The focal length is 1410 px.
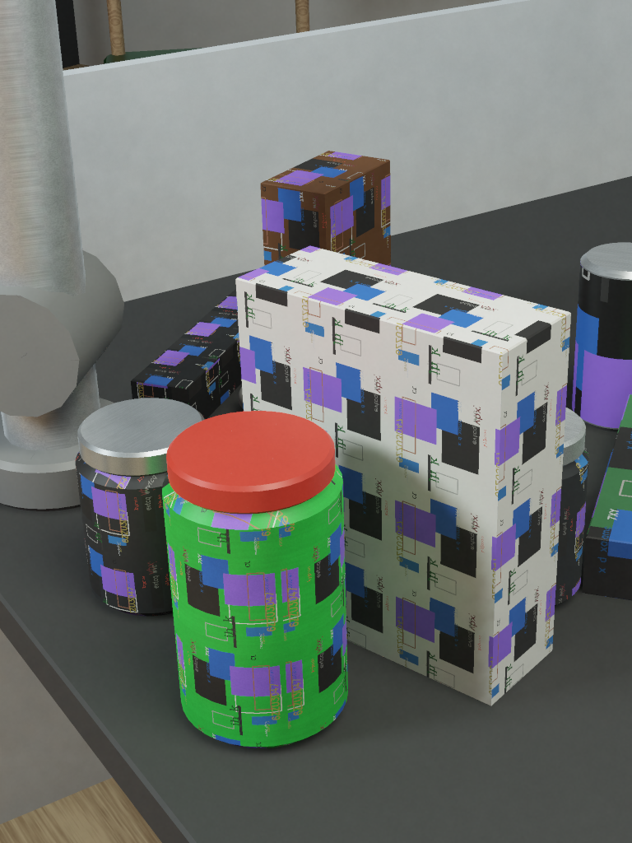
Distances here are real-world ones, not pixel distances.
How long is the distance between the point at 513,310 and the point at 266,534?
165 millimetres

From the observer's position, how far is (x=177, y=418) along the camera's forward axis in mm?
809

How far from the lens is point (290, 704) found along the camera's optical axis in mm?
699

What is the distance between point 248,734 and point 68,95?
75.6 cm

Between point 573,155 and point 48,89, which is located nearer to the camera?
point 48,89

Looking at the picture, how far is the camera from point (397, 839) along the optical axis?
2.151 ft

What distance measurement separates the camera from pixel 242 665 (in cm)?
68.6

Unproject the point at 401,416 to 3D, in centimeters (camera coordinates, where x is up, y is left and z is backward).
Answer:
(0.3, -4.2, -70.4)

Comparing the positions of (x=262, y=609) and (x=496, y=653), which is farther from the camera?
(x=496, y=653)

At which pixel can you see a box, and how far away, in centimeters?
(425,452), 70.2 centimeters

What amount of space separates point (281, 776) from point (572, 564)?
8.58 inches

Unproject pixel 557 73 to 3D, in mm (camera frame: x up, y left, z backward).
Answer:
(389, -270, -1581)

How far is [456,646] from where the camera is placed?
0.74m

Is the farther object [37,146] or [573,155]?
[573,155]

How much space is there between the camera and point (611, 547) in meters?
0.81

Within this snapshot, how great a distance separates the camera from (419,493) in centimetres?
71.5

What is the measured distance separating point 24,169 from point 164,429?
18.8cm

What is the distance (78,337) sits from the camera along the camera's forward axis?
2.912 ft
